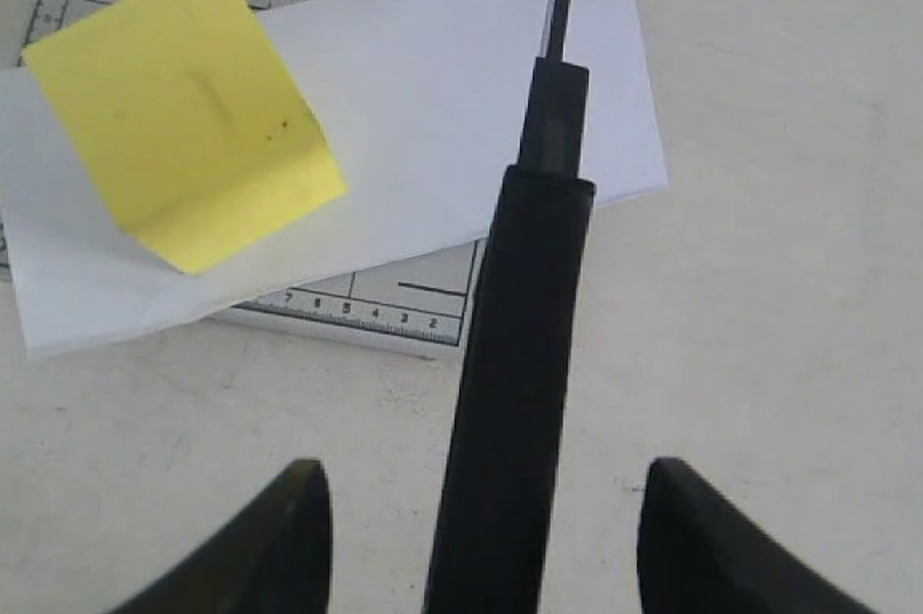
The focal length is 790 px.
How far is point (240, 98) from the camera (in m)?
0.217
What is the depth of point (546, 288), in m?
0.150
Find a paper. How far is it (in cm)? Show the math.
Position in the image: (186, 117)
Opposite edges: (122, 1), (254, 242)
Apparent size = sqrt((254 - 122)^2 + (242 - 1)^2) = 275 px
Actual size: about 7.9 cm
Distance = focal length * actual size / apparent size = 790 * 7.9 / 275 = 22.7 cm
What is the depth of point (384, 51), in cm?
28.2
